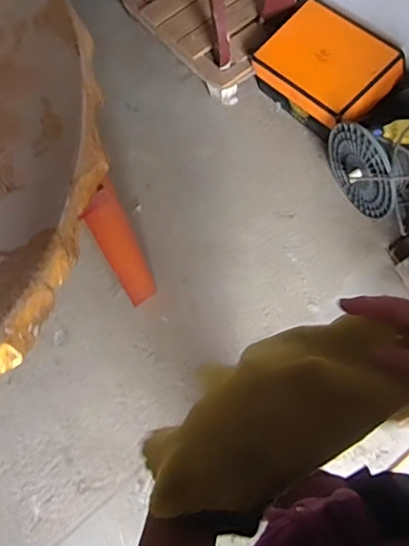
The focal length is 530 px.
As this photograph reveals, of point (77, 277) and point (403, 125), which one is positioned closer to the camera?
point (403, 125)

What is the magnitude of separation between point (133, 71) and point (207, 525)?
1.68 m

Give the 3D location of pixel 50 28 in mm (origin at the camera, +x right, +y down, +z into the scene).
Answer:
(-271, -429, 944)

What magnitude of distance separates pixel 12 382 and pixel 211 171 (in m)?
0.85

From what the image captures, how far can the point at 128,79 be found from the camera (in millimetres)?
1822

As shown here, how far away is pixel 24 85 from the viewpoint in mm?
914

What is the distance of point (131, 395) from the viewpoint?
1.42m

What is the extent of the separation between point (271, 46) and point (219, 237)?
0.60 metres

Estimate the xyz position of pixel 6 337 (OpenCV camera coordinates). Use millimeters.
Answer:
(-283, 92, 762)

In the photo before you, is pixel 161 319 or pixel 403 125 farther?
pixel 161 319

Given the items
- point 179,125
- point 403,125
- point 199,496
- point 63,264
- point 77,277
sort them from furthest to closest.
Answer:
point 179,125 > point 77,277 > point 403,125 > point 63,264 > point 199,496

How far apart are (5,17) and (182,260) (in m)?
0.78

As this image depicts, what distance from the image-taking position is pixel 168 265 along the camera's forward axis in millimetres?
1558

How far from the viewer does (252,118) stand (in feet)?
5.56

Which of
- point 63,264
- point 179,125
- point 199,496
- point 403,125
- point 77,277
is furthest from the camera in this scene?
point 179,125

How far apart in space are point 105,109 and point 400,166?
988 mm

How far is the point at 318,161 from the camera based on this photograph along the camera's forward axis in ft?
5.38

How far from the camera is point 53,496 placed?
133.7cm

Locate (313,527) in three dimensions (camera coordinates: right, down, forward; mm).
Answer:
(96, 224, 457)

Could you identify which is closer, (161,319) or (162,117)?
(161,319)

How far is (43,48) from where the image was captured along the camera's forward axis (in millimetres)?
933

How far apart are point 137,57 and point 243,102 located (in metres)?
0.42

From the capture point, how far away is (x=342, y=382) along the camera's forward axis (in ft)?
1.41
